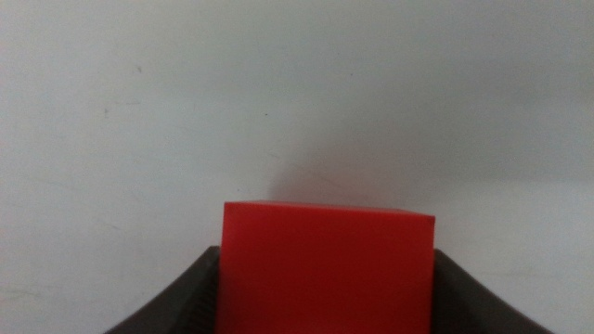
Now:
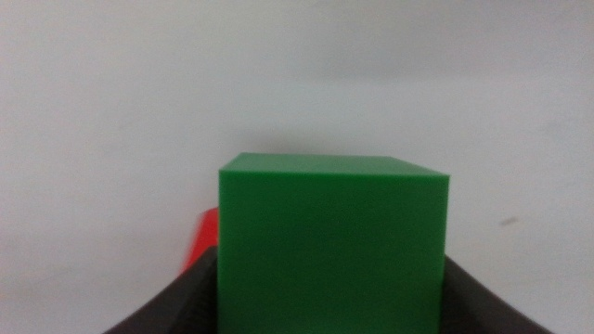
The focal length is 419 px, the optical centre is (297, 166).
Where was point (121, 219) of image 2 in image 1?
[106, 217]
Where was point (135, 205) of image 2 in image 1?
[130, 197]
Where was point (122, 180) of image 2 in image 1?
[113, 158]
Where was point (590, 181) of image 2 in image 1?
out of view
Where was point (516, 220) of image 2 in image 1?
out of view
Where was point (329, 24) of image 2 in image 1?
out of view
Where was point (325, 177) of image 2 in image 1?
moved
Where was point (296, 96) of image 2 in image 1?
[386, 48]
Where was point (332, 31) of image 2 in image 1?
out of view
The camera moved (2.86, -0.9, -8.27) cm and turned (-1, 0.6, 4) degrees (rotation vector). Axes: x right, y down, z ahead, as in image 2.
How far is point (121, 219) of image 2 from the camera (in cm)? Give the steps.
Match in image 1: (106, 217)
Lens distortion: small
With the camera's turn undone = (106, 217) rotated by (1, -0.6, -4) degrees = (105, 223)
Shift in x = 105 - 121 = -16 px
Pixels from centre = 105 - 297 = -192 px
Depth = (focal length · move right - pixels from centre · move ahead) / shift = (419 · 2.86 - (-192) · (-8.27)) / (-16) = (1198.34 - 1587.84) / (-16) = -389.5 / (-16) = 24.3 cm
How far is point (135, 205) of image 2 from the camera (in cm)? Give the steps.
Match in image 1: (130, 197)
Lens distortion: small
With the camera's turn undone = (130, 197) rotated by (1, -0.6, -4) degrees = (127, 202)
Shift in x = 127 - 135 = -8 px, too small to triangulate
Estimated depth ≈ 24.2 cm
